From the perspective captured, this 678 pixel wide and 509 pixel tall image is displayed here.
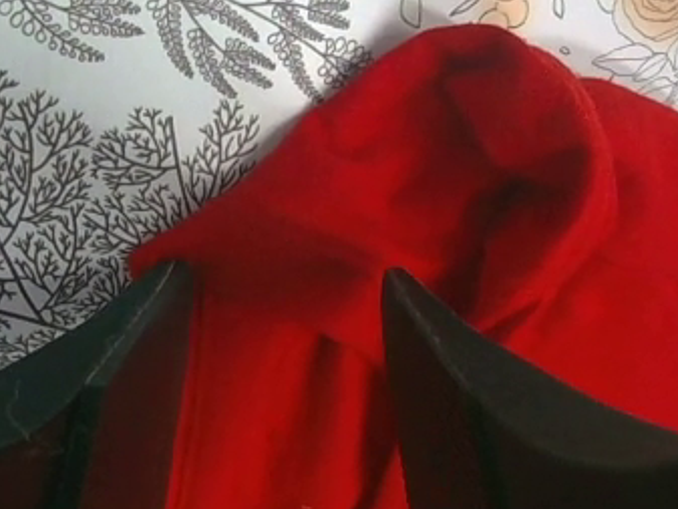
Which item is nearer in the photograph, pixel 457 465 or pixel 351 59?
pixel 457 465

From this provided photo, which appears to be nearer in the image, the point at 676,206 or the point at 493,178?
the point at 493,178

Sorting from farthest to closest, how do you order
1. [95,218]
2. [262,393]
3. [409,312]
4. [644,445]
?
1. [262,393]
2. [95,218]
3. [409,312]
4. [644,445]

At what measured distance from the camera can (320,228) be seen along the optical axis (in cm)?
14.8

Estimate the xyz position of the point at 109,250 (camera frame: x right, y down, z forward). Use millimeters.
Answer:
(-42, -1, 142)

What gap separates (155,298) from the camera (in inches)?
4.75

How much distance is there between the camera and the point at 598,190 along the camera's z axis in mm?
143

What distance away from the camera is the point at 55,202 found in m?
0.13

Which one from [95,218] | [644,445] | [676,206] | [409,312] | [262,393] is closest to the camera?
[644,445]

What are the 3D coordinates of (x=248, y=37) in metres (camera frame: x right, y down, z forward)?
(-0.016, -0.039, 0.137)

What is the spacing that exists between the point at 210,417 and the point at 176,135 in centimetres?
6.1

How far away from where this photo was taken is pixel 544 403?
0.09m

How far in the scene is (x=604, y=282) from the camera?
0.655 ft

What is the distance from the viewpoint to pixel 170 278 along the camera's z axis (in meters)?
0.13

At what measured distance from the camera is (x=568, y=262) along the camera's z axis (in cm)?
15.4

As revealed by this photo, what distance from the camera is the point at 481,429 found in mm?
78

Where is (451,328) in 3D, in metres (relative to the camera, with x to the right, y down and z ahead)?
(0.015, 0.010, 0.111)

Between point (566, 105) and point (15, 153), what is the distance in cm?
9.4

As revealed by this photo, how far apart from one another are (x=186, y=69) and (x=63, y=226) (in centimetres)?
3.5

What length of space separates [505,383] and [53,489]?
0.166 ft

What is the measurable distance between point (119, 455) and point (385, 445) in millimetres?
109

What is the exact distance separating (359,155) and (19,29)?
2.53 inches

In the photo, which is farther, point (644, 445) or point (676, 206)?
point (676, 206)
